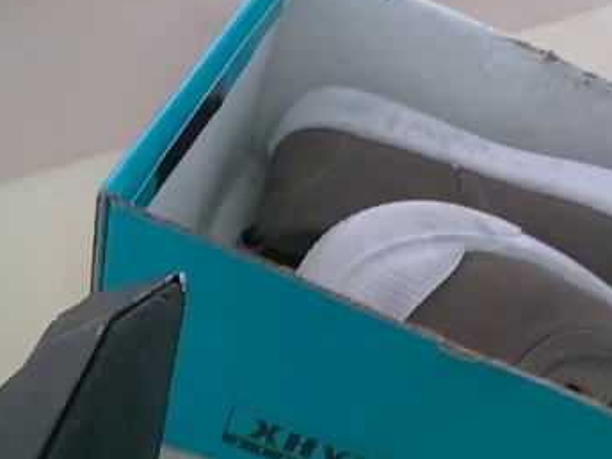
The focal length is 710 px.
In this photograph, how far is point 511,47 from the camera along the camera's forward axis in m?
0.252

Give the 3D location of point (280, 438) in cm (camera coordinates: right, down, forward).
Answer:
(-0.7, 5.4, 18.0)

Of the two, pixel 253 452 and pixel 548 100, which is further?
pixel 548 100

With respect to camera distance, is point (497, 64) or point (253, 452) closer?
point (253, 452)

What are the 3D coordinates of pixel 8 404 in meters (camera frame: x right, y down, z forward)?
(-0.028, 0.017, 0.067)

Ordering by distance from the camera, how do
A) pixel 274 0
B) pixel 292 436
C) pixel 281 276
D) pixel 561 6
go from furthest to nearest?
pixel 561 6 → pixel 274 0 → pixel 292 436 → pixel 281 276

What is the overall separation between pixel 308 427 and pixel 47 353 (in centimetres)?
10.9

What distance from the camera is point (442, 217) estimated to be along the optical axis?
0.203 m

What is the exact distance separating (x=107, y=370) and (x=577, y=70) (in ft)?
0.731

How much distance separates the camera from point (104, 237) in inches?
5.68

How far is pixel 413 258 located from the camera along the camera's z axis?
0.190 metres

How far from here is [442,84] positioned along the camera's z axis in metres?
0.264

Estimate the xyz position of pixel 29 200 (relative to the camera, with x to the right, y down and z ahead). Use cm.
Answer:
(-9.6, -1.0, 25.3)

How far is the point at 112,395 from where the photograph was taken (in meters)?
0.075

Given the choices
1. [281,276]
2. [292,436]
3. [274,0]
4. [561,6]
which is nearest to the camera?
[281,276]

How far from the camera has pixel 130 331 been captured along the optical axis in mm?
82

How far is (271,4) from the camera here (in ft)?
0.737

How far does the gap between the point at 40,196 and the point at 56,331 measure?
0.626ft

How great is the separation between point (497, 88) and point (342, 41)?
0.060 m

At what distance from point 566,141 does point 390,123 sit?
72 mm

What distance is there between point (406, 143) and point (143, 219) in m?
0.126

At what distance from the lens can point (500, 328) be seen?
194 millimetres

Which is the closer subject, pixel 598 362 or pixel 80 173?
pixel 598 362
